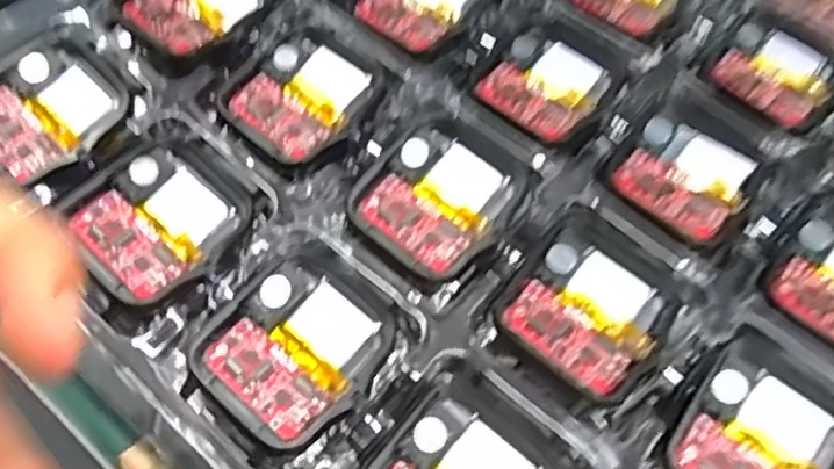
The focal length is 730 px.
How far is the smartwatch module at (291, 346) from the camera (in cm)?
17.5
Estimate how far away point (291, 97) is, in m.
0.210
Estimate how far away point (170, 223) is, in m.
0.183
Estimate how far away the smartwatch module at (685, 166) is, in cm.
20.8
